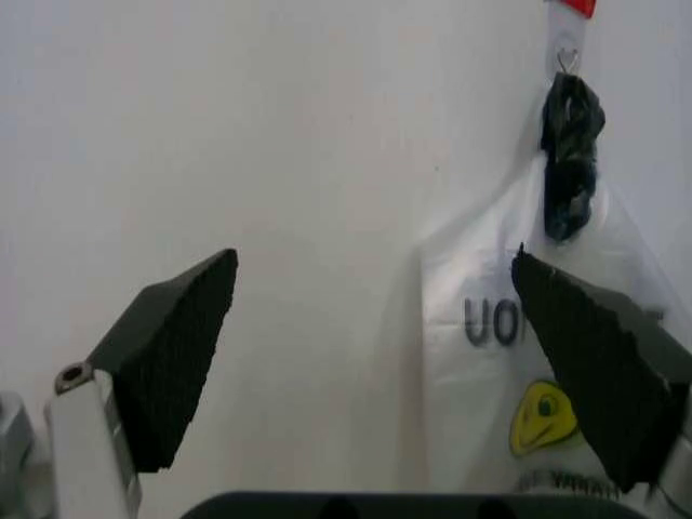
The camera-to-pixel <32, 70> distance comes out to 268 mm.
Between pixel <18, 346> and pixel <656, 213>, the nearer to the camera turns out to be pixel <18, 346>.
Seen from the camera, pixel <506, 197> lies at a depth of 330 mm.
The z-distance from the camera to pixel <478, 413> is 306 mm.
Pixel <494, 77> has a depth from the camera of 339 mm.
